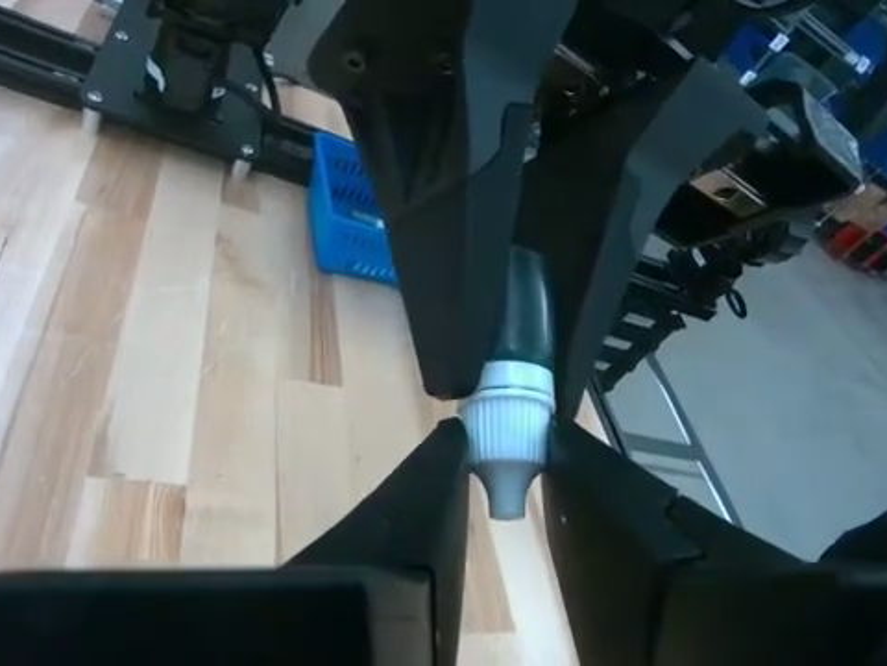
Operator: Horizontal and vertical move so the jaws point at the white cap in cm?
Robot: left: 0.1 centimeters and up: 0.9 centimeters
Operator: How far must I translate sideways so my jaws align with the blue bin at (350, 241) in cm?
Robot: left: 8.8 centimeters
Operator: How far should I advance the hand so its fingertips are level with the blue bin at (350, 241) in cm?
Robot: 33.8 centimeters
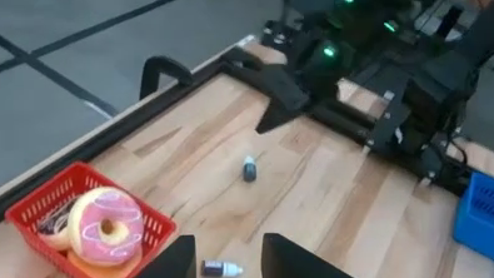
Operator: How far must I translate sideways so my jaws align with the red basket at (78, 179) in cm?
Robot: left: 15.6 centimeters
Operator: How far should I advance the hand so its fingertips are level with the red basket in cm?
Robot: 36.8 centimeters
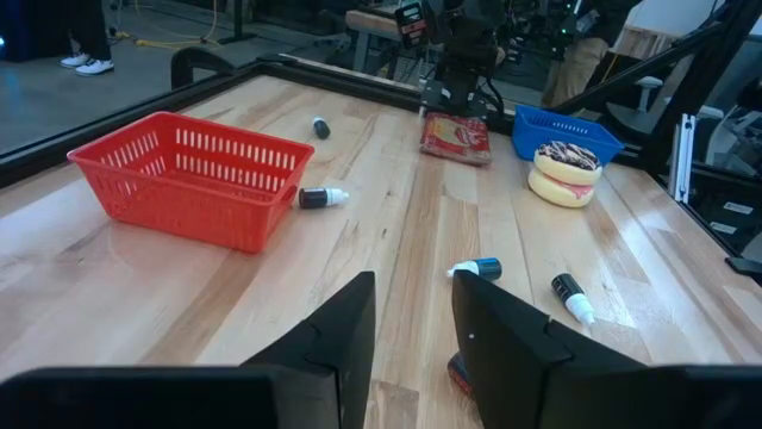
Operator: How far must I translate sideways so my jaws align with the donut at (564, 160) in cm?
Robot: right: 21.2 centimeters
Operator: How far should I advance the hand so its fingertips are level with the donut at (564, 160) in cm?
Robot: 37.3 centimeters
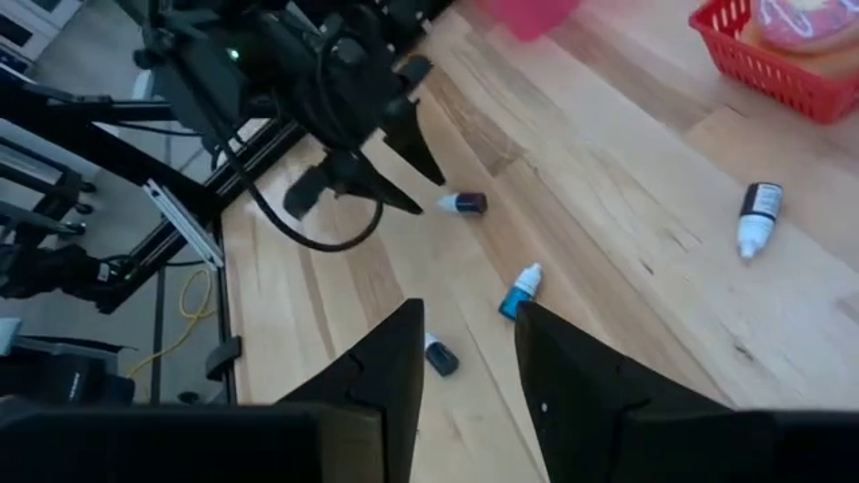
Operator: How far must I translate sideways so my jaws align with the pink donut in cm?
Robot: right: 21.2 centimeters
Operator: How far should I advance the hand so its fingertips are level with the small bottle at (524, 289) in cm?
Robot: 20.6 centimeters
